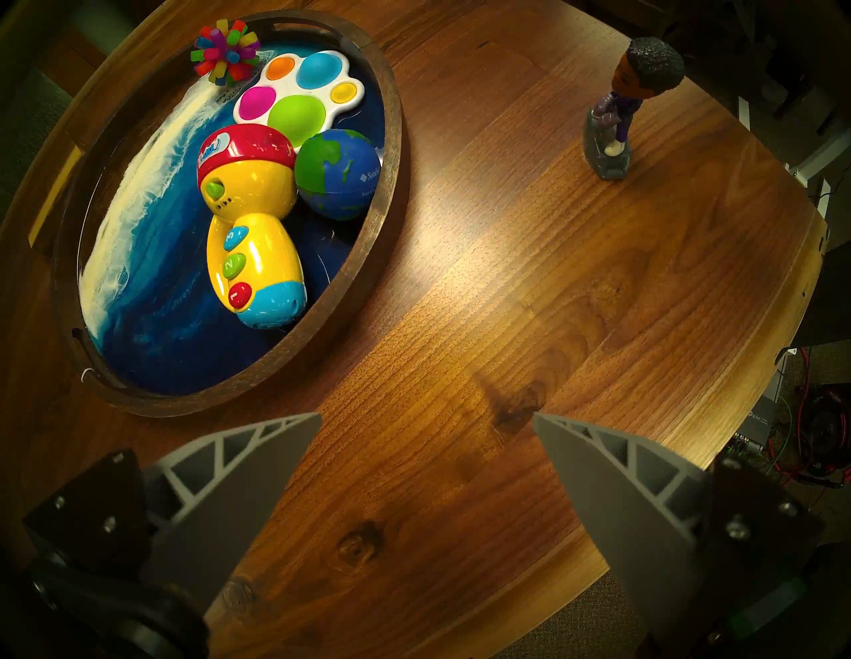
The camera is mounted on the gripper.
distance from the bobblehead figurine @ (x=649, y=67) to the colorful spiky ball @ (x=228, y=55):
36 cm
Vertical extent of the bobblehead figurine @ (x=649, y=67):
10 cm
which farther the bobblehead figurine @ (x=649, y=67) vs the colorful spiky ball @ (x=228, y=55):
the colorful spiky ball
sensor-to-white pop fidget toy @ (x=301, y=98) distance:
27 cm
